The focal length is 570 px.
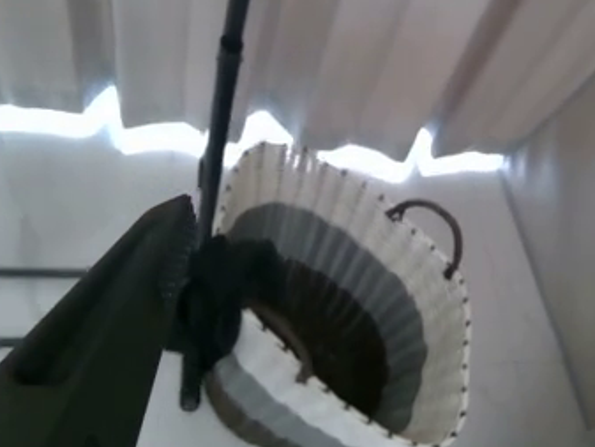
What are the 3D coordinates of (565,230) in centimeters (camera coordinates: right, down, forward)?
(69.0, 1.7, 140.2)

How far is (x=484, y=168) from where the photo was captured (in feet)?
5.108

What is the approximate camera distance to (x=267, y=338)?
2.487 feet

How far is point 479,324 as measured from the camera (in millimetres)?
1350

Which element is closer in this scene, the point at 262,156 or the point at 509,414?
the point at 262,156

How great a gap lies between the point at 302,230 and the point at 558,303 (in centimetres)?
75.5

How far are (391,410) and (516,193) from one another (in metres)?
0.853

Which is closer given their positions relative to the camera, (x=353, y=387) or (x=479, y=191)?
(x=353, y=387)

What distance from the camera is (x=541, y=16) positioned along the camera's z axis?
3.820 ft

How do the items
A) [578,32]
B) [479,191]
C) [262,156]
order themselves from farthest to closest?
1. [479,191]
2. [578,32]
3. [262,156]

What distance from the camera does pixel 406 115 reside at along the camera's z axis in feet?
4.604

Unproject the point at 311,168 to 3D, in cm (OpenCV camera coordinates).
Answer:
(2.7, -9.4, 97.9)

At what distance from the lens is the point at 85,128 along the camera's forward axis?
1.361m

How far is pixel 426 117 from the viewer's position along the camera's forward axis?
141.4 cm

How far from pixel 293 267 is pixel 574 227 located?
74.0 centimetres

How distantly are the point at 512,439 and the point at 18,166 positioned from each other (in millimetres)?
1231

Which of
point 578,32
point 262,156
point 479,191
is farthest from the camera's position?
point 479,191

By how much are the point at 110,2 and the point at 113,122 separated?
0.375 meters

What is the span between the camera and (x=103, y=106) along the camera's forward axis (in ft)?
4.529

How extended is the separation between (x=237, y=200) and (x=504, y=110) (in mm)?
846

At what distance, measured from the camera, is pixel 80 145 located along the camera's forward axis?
1.343 metres

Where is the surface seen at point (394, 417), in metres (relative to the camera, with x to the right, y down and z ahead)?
(0.168, 0.331, 0.967)
